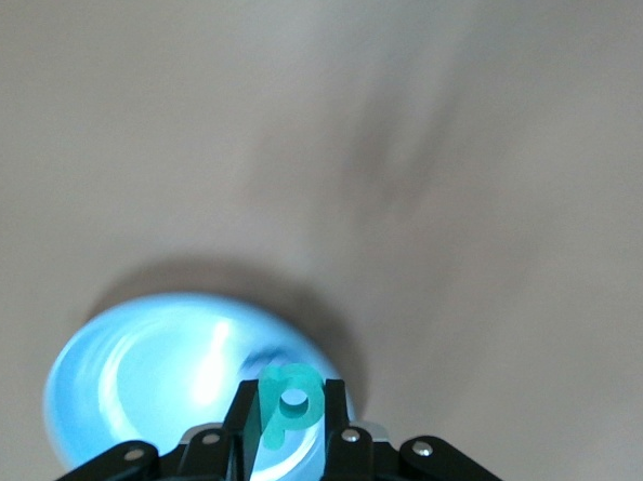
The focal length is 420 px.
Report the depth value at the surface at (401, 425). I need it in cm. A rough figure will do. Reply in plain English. The camera is separated from the surface at (401, 425) by 29 cm.
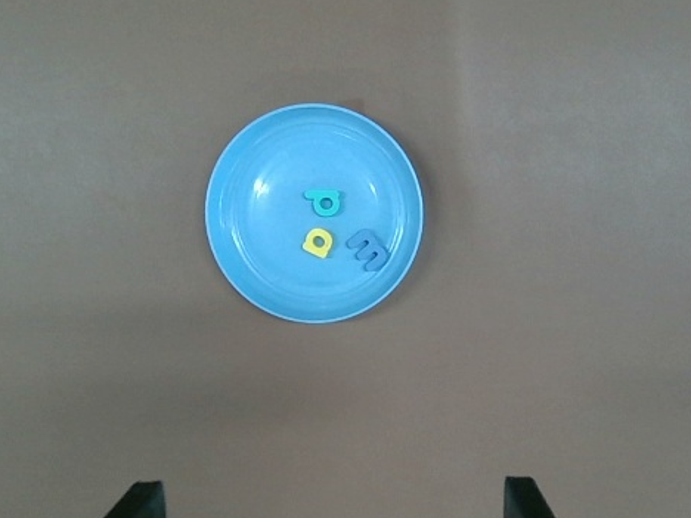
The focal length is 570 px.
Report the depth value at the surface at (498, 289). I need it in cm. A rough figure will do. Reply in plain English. The camera is separated from the surface at (498, 289) by 53 cm.
